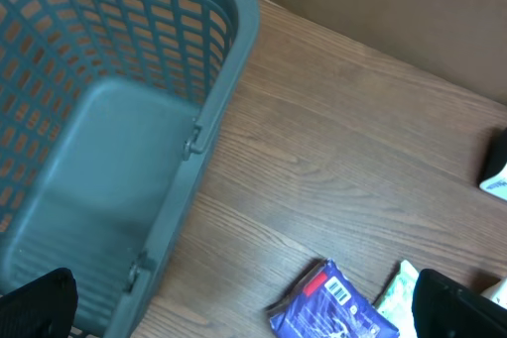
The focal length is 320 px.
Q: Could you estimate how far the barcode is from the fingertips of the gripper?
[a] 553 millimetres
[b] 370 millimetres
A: [b] 370 millimetres
